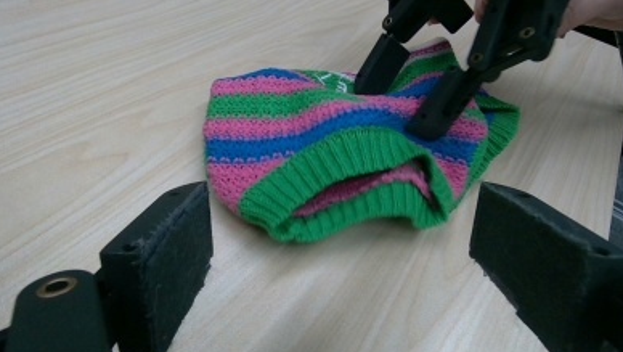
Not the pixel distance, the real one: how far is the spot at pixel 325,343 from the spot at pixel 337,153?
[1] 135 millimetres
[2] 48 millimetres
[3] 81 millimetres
3
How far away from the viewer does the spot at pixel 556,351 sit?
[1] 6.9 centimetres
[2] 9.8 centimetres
1
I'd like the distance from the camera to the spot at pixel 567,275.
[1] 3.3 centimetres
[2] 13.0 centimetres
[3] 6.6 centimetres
3
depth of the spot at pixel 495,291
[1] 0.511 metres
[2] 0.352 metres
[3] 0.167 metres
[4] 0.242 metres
3
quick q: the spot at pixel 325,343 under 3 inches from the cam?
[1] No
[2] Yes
1
